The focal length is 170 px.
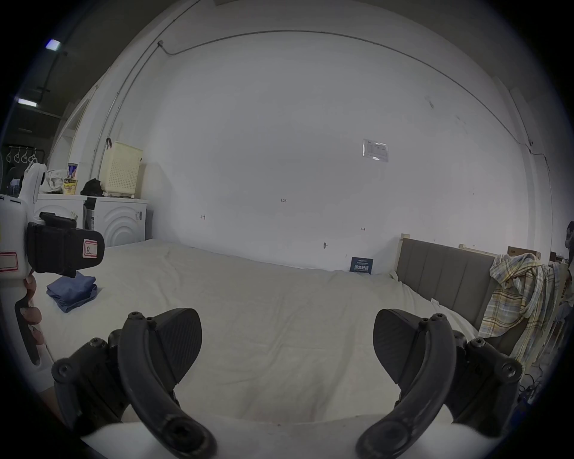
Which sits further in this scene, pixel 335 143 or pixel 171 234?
pixel 171 234

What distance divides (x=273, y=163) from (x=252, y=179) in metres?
0.194

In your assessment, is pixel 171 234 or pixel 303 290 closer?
pixel 303 290

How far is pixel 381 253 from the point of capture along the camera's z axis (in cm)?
117.2

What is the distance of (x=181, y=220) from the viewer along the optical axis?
1304 mm

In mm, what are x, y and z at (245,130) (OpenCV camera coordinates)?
(-335, -816, 1215)

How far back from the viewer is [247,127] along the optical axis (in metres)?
1.214

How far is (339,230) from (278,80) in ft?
4.762

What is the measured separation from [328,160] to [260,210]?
24.73 inches

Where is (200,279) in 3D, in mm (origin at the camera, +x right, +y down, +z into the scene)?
(-388, 226, 684)

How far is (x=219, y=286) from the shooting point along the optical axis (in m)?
0.666

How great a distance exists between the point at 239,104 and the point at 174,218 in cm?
117.9

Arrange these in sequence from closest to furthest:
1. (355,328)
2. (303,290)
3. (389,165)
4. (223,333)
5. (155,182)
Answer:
(223,333) → (355,328) → (303,290) → (389,165) → (155,182)

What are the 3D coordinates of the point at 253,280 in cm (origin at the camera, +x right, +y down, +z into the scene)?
(-16.6, 25.1, 80.1)

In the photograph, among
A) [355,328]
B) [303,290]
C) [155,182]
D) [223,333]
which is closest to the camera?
[223,333]

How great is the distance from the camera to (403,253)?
3.369ft

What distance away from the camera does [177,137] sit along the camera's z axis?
1.274 m

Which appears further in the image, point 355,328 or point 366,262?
point 366,262

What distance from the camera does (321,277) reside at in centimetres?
98.9

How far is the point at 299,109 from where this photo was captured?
45.98 inches

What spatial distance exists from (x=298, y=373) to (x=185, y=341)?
356mm

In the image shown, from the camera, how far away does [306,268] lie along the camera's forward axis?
48.26 inches

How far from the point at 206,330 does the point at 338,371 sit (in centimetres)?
36.0
